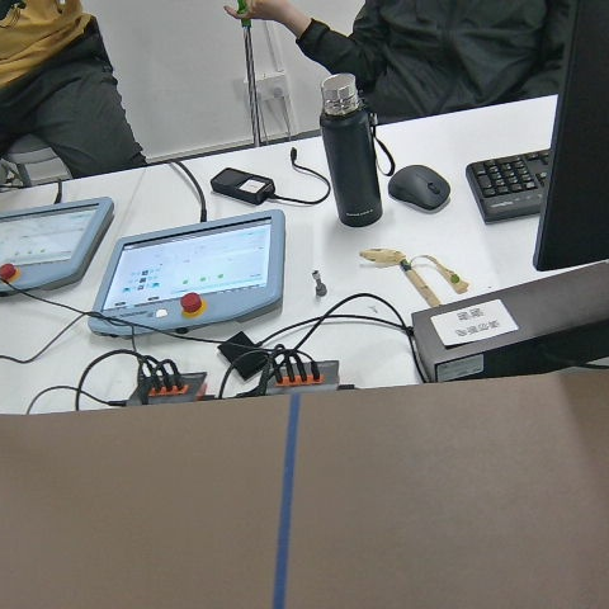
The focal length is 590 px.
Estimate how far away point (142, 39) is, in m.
2.234
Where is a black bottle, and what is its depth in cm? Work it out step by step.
Pixel: (345, 121)
Opposite edges: (342, 73), (356, 226)
Size in pixels = √((356 − 342)² + (226 − 73)²) = 154 px
Actual size ≈ 22.8 cm
Depth = focal length × actual size / size in pixels = 590 × 22.8 / 154 = 87.4 cm
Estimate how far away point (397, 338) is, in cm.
74.2
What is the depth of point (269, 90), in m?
2.319
